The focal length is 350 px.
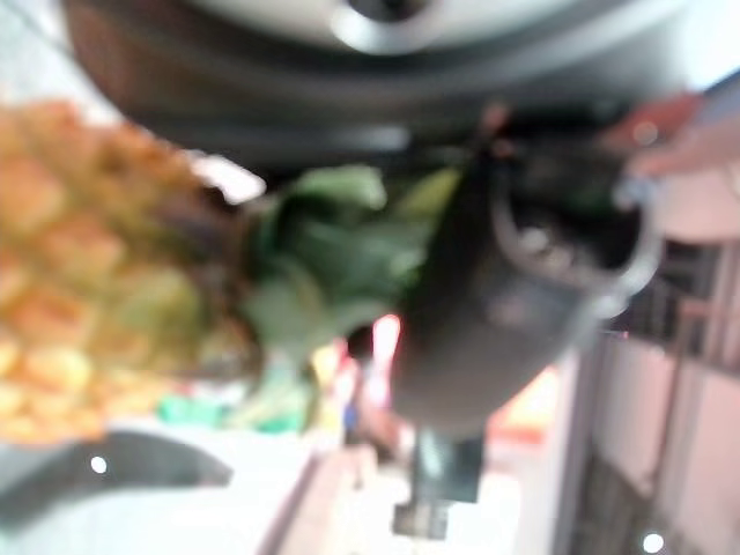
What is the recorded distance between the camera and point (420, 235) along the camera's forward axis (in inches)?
3.56

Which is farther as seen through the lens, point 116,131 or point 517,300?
point 116,131

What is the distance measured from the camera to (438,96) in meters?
0.049

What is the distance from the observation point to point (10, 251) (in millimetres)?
77

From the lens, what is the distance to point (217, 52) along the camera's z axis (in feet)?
0.141

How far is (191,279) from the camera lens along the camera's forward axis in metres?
0.090

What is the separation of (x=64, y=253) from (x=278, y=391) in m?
0.060

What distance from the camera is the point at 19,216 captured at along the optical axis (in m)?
0.085

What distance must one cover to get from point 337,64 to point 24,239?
0.086 meters

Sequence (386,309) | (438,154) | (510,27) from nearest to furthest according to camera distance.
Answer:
(510,27), (438,154), (386,309)

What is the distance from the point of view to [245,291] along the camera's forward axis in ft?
0.317

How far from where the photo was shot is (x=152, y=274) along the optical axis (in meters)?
0.085

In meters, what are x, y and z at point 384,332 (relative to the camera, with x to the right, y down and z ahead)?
(-0.001, 0.012, 0.104)

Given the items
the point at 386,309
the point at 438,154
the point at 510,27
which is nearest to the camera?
the point at 510,27

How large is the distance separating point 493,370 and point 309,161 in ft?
0.167

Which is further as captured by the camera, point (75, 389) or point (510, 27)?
point (75, 389)

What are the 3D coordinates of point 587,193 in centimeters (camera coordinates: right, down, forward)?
(2.8, -1.4, 4.9)

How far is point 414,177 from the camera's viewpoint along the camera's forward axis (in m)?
0.076

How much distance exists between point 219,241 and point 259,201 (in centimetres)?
1.6

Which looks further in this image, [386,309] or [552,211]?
[386,309]

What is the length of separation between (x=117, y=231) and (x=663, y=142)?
11.2cm

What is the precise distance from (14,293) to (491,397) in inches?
4.10

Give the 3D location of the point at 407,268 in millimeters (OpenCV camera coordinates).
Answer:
(6, -6, 95)
